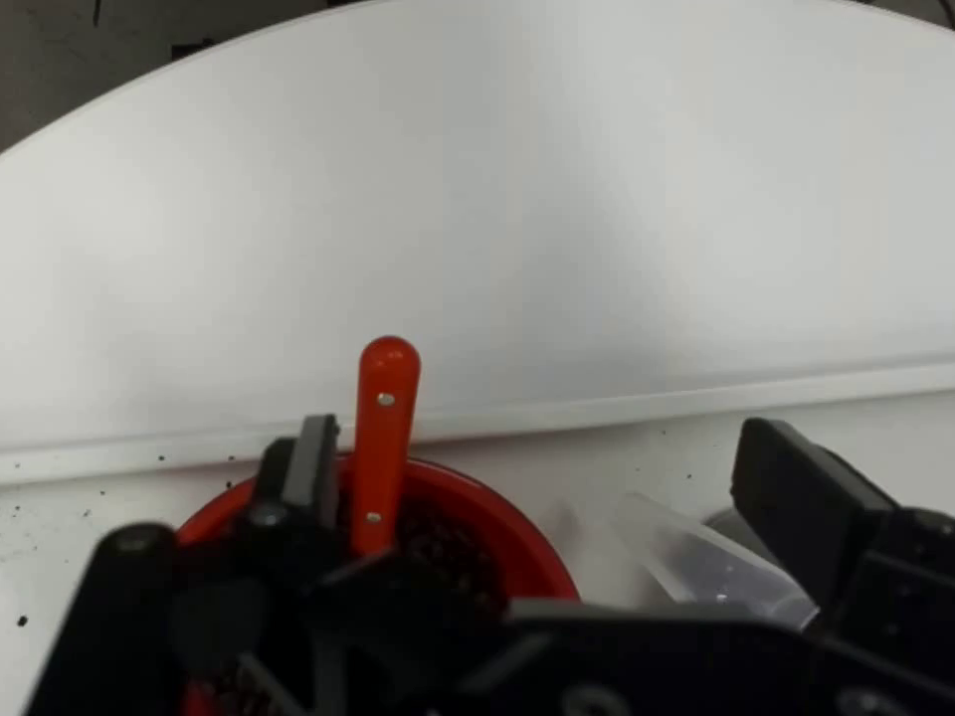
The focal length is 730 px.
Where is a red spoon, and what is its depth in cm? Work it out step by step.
Position in the image: (388, 359)
Endpoints: (355, 444), (408, 447)
Span in the image = √((408 - 355)² + (447 - 444)²) = 53 px
True span ≈ 1.5 cm
Distance from the camera = focal length × true span / span in the image = 730 × 1.5 / 53 = 20.7 cm
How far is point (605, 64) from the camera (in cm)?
28.7
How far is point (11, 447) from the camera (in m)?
0.283
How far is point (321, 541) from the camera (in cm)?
11.0
